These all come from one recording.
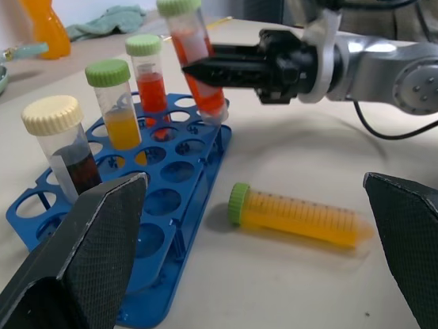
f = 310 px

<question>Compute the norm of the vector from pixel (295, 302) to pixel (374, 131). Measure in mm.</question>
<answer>224mm</answer>
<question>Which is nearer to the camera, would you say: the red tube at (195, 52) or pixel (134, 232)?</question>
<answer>pixel (134, 232)</answer>
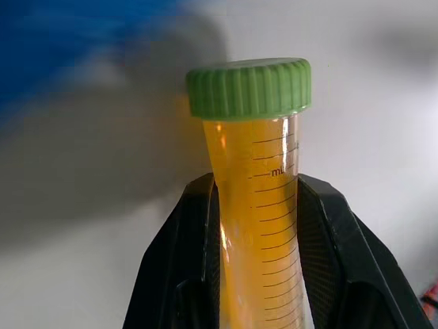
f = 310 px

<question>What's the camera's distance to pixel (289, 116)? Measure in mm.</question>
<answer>82mm</answer>
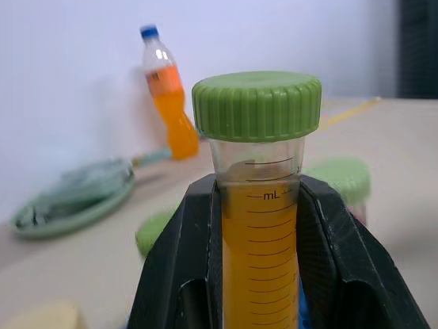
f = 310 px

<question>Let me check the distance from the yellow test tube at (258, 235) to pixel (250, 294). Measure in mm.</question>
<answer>22mm</answer>
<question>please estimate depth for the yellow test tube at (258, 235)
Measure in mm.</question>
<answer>88mm</answer>
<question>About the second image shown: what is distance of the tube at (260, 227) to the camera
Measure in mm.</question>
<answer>90mm</answer>
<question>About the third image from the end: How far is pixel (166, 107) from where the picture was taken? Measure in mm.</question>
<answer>342mm</answer>
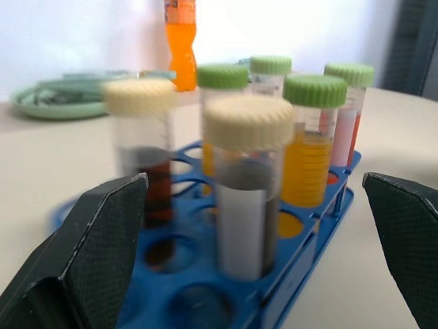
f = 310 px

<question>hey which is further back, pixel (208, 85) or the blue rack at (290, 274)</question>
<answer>pixel (208, 85)</answer>
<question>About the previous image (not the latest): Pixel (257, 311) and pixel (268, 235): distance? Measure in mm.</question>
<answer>28mm</answer>
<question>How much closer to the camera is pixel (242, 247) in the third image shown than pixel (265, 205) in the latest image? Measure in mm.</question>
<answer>37mm</answer>
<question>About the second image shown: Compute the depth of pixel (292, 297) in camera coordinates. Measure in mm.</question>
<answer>104mm</answer>
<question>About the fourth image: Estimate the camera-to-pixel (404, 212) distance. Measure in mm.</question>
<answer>79mm</answer>
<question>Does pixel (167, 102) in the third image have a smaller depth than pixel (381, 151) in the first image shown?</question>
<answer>no</answer>
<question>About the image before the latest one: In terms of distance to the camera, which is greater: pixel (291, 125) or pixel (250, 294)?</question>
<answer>pixel (250, 294)</answer>
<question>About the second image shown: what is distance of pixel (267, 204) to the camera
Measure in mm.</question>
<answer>87mm</answer>
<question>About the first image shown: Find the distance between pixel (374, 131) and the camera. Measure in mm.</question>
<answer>346mm</answer>
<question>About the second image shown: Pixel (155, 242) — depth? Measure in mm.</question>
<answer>69mm</answer>
